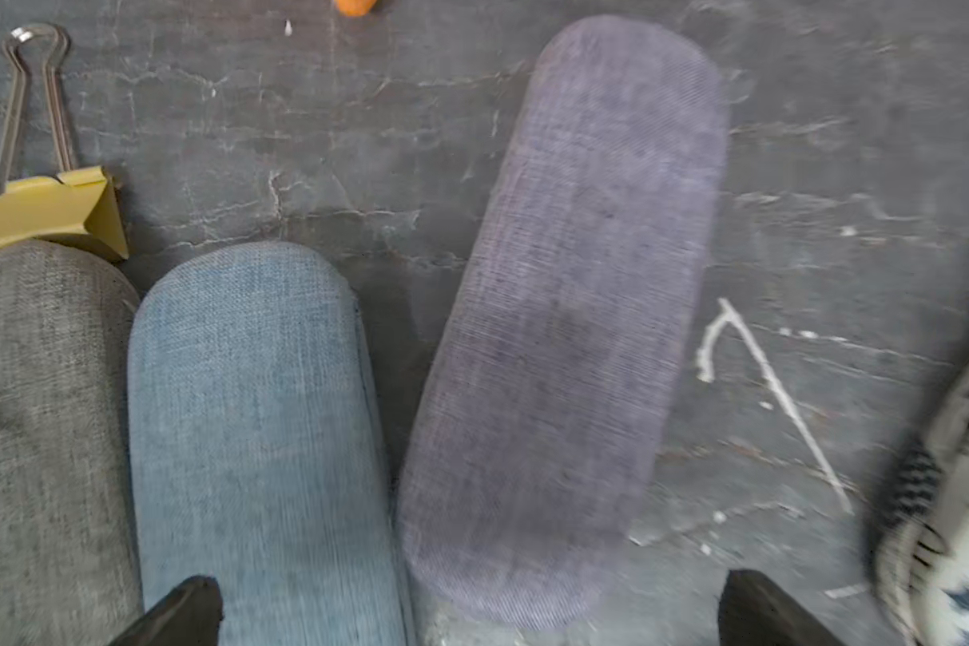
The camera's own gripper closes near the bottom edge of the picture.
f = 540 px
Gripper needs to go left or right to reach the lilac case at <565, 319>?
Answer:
right
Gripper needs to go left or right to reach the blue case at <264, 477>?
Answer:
left
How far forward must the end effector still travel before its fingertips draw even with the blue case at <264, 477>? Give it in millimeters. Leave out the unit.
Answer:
37
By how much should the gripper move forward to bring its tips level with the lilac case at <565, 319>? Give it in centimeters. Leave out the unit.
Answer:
5.7
